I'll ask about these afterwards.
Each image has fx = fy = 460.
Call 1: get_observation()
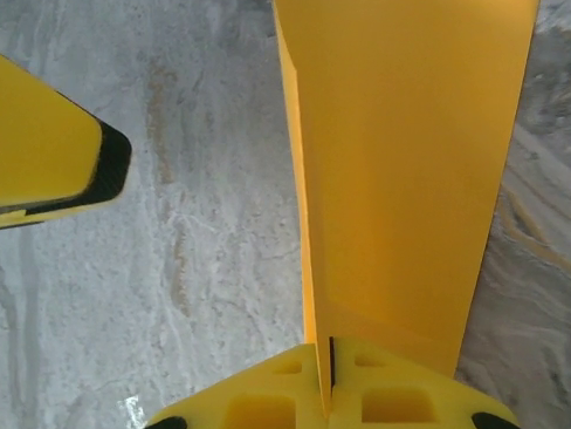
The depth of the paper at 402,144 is thirteen centimetres.
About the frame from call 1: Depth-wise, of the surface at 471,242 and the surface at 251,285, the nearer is the surface at 471,242.
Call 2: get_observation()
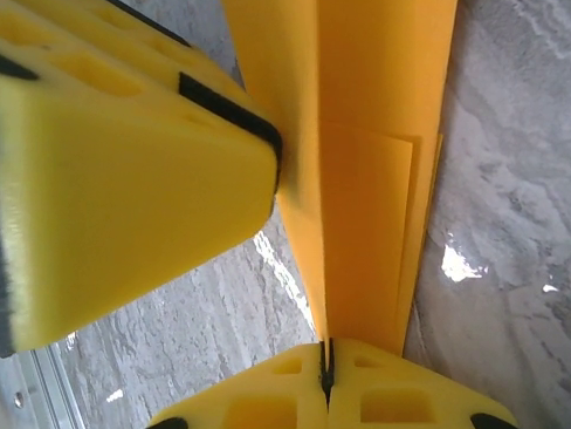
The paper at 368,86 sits eight centimetres from the camera.
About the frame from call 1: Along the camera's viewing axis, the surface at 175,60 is twenty-one centimetres out.
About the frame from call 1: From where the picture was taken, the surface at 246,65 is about eighteen centimetres away.
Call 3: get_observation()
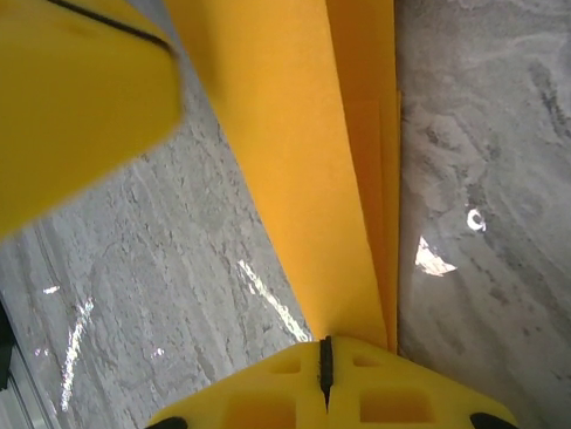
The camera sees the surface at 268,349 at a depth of eleven centimetres.
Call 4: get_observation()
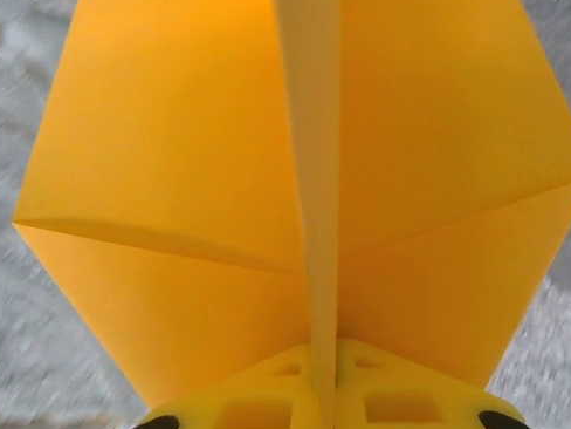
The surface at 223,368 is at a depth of nine centimetres.
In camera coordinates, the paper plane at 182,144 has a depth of eight centimetres.
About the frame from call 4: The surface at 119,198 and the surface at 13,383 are eleven centimetres apart.
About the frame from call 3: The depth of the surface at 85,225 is eighteen centimetres.
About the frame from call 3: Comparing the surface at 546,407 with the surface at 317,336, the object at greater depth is the surface at 317,336.
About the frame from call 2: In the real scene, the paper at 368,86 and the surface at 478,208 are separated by three centimetres, point to point.
